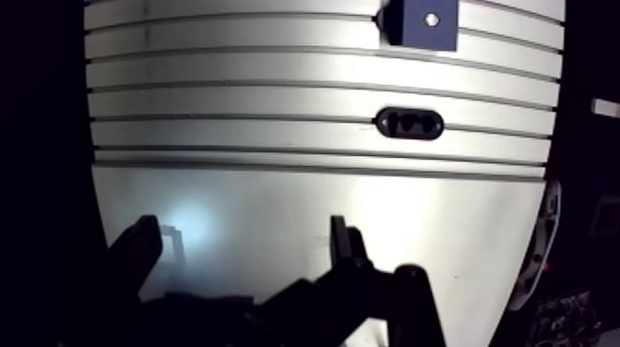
Straight-line distance, the point at (538,302) to the point at (148,115)? Report lengths in cm. 224.8
Next, the distance between the point at (100,140) and the point at (417,53). Report lengths in cm. 52.9
Find the distance between the point at (236,17) and the camera. Report lengths in cm. 46.2
How far would I have to move to get from the point at (236,17) to the point at (508,59) in a straight line? Report lengths in cm. 41.8
Hey, which is nearer the camera, the point at (100,140) or the point at (538,302)? point at (100,140)
What's the camera's distance to the point at (417,53)? Report lengths in cm. 47.1
Is it more than 20 cm from the camera to the point at (508,59)? Yes or no? Yes.
